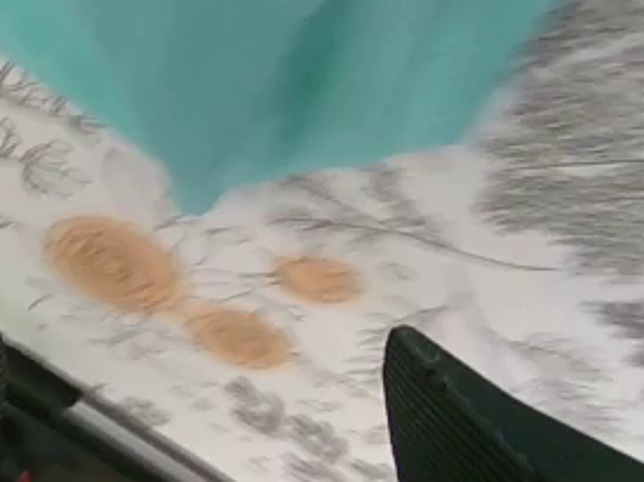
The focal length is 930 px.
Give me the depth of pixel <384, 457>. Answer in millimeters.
Close to 291 millimeters.
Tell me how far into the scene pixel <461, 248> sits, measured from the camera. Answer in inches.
8.3 inches, roughly.
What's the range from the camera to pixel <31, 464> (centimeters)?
Pixel <31, 464> sits about 33.7 centimeters away.
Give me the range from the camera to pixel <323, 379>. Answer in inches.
Roughly 10.4 inches from the viewpoint.
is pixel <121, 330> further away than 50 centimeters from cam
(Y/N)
N.
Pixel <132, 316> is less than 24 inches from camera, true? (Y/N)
Y.
